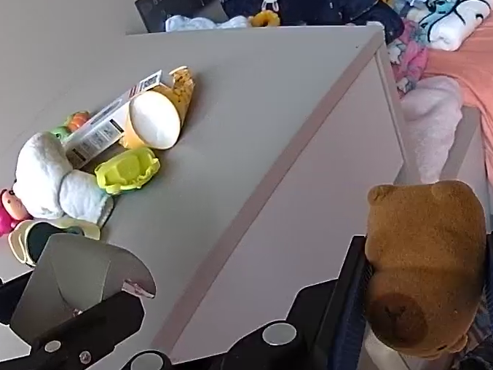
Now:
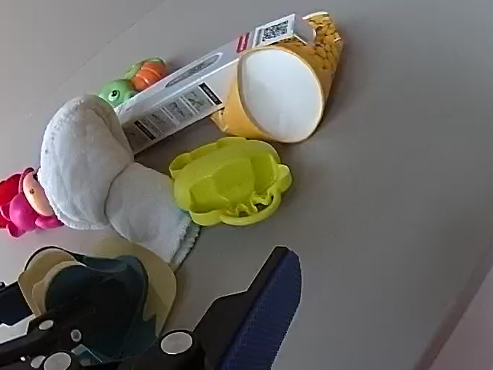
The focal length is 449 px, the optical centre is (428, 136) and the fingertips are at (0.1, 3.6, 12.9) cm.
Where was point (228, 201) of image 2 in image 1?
[125, 179]
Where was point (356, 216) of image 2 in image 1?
[193, 182]
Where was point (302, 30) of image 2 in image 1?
[166, 79]
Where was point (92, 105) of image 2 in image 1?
[47, 136]
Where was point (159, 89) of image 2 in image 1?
[87, 127]
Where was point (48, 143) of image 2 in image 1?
[21, 162]
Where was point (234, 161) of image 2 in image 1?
[128, 157]
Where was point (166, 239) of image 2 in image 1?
[93, 209]
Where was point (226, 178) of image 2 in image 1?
[124, 167]
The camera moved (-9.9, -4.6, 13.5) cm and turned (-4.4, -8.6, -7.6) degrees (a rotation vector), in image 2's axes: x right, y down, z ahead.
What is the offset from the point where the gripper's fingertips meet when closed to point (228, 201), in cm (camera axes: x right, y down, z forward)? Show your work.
In image 1: (125, 179)
Lens distortion: significant, but it mostly cancels in the depth
Without the rotation = (125, 179) rotated by (4.4, 8.6, 7.6) degrees = (214, 110)
Shift in y = 110 - 201 = -91 px
Pixels from centre = 110 - 136 = -26 px
Depth = (focal length * move down - pixels from centre * move ahead) / shift = (449 * (-4.6) - (-26) * 13.5) / (-91) = (-2065.4 - (-351)) / (-91) = -1714.4 / (-91) = 18.8 cm
Right of the camera ≈ -9.2 cm
Down from the camera ≈ 2.9 cm
Offset = (right, down, depth) - fingertips = (-9.2, 2.9, 18.8) - (0.1, 3.6, 12.9) = (-9.3, -0.7, 5.9) cm
Would the fingertips close on that exact spot? no
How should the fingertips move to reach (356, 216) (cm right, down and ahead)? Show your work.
In image 1: (193, 182)
Lens distortion: significant, but it mostly cancels in the depth
Without the rotation = (193, 182) rotated by (4.4, 8.6, 7.6) degrees = (272, 120)
Shift in y = 120 - 216 = -96 px
Pixels from centre = 120 - 136 = -16 px
Depth = (focal length * move down - pixels from centre * move ahead) / shift = (449 * (-4.6) - (-16) * 13.5) / (-96) = (-2065.4 - (-216)) / (-96) = -1849.4 / (-96) = 19.3 cm
Right of the camera = (x - centre x) * depth / focal length = (356 - 428) * 19.3 / 449 = -3.1 cm
Down from the camera = (y - centre y) * depth / focal length = (216 - 136) * 19.3 / 449 = 3.4 cm
Offset = (right, down, depth) - fingertips = (-3.1, 3.4, 19.3) - (0.1, 3.6, 12.9) = (-3.2, -0.2, 6.4) cm
Would the fingertips close on that exact spot? no
